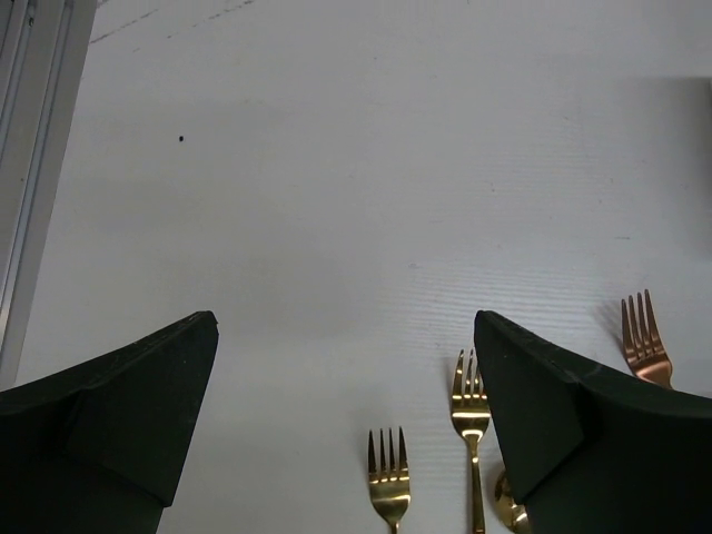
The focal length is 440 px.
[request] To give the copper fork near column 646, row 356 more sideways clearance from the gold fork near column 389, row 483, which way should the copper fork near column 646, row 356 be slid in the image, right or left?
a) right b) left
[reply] a
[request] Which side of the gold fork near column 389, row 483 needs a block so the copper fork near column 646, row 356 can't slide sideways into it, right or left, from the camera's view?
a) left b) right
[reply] b
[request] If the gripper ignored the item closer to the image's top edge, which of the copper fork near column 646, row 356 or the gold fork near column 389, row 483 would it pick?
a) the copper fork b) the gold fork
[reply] b
